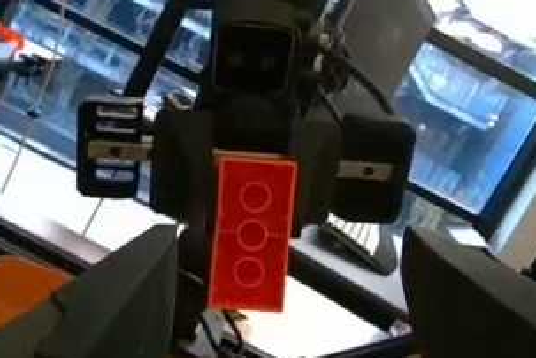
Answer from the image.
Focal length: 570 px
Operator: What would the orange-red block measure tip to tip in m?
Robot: 0.07
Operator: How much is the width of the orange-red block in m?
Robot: 0.03
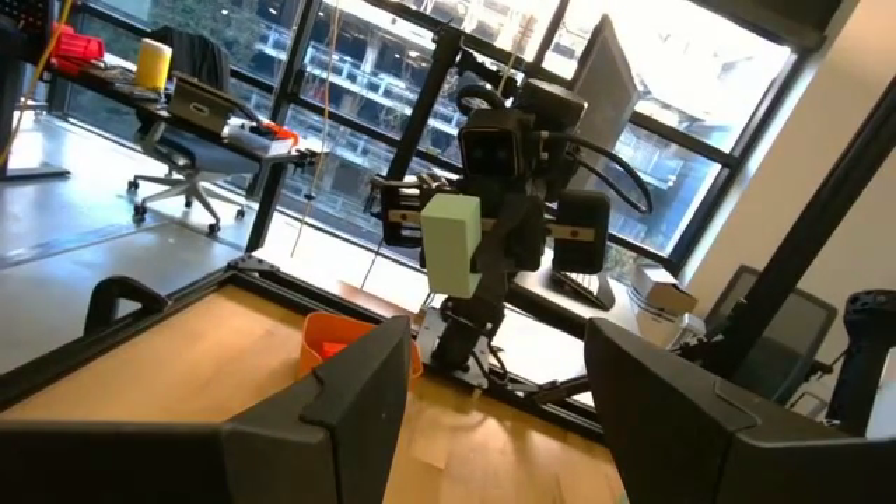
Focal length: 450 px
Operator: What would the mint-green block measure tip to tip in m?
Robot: 0.07
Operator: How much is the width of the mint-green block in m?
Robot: 0.03
